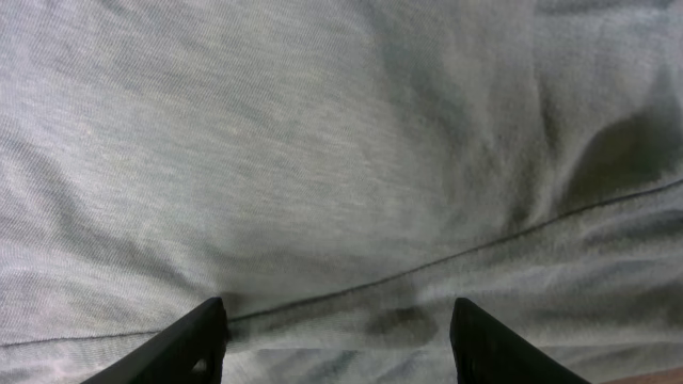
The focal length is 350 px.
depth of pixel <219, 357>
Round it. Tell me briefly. Roughly 9 centimeters.
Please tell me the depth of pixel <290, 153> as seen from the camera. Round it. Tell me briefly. Pixel <290, 153> sits about 10 centimeters away.
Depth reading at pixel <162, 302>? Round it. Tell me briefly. Looks like 10 centimeters.
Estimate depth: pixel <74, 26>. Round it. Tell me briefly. Looks like 8 centimeters.
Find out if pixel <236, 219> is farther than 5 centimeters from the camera yes
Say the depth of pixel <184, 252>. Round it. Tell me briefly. The camera is 10 centimeters from pixel <184, 252>.
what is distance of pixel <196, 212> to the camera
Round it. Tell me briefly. The depth is 9 centimeters.
